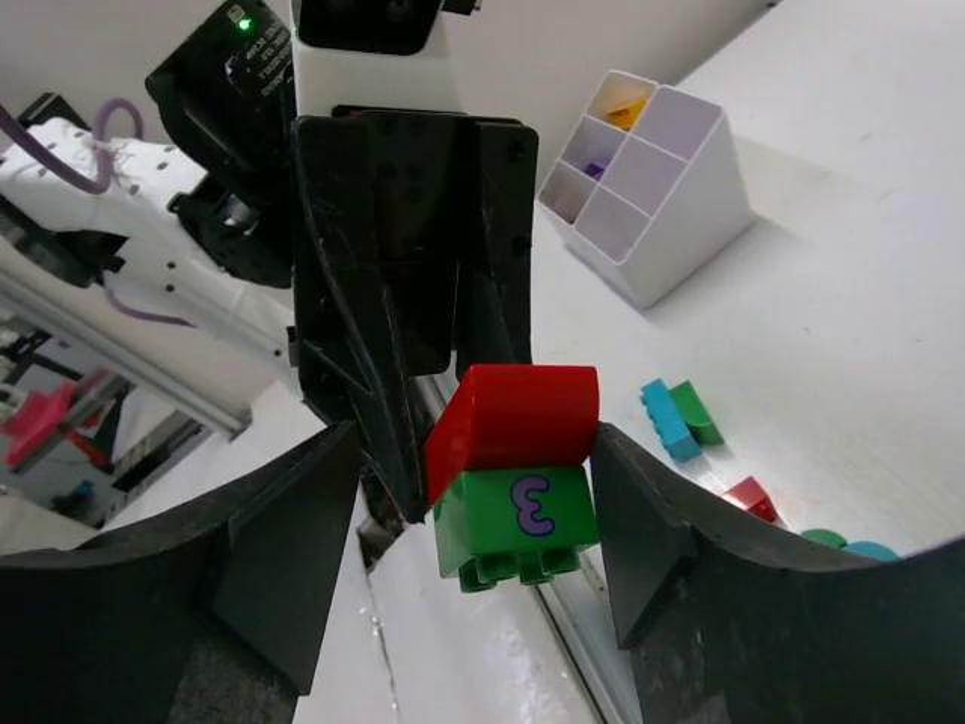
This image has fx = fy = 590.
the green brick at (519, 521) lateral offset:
right: 1.1 cm
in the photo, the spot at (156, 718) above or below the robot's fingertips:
below
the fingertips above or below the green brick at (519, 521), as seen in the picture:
above
